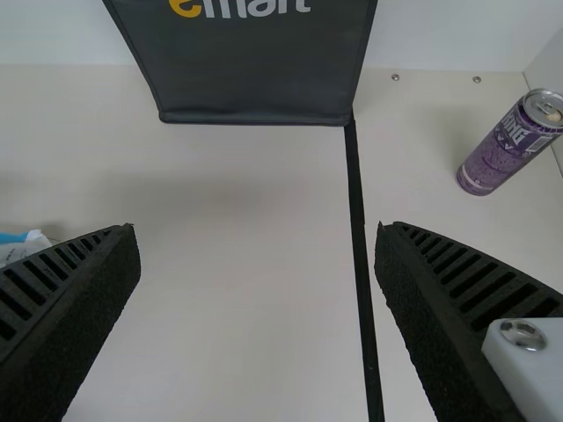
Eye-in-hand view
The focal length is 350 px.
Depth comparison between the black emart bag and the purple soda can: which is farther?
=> black emart bag
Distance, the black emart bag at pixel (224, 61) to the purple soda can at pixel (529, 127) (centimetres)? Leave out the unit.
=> 36.2
